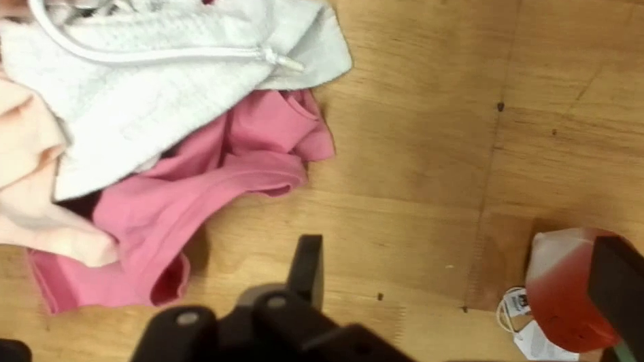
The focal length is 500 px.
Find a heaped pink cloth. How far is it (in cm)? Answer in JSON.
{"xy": [145, 226], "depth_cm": 27.9}
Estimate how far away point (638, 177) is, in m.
0.359
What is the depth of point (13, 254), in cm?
36.2
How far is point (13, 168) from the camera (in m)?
0.278
